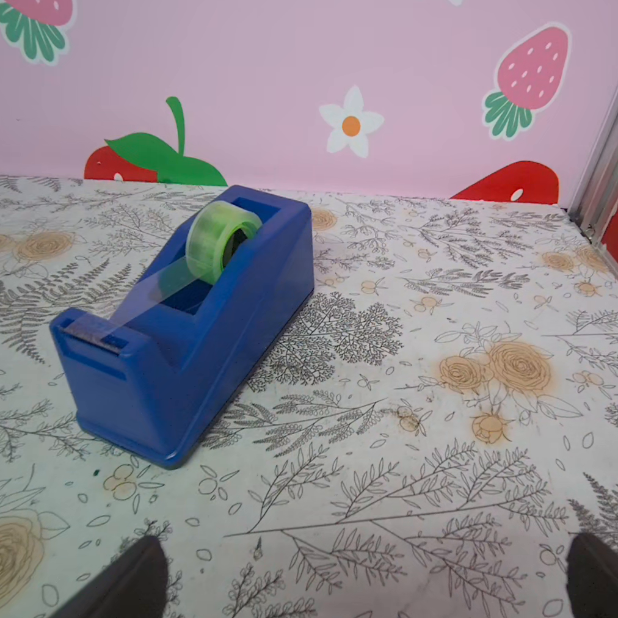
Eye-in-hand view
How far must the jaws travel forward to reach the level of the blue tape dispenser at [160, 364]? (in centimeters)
8.7 centimeters
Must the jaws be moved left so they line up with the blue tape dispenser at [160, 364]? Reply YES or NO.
YES
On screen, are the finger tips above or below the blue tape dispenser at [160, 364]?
below
